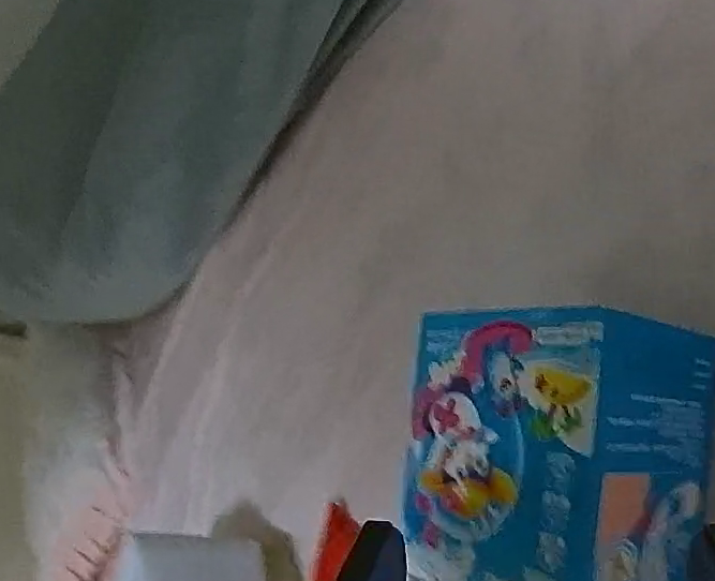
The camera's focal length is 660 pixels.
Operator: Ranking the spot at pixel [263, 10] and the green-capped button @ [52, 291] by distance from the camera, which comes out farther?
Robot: I don't see a green-capped button.
Operator: which of the spot at pixel [13, 326] and the spot at pixel [429, 234] does the camera see from farther away
Robot: the spot at pixel [13, 326]
Operator: Find the blue box. Give the pixel, then the depth in mm.
Robot: [557, 485], 148 millimeters
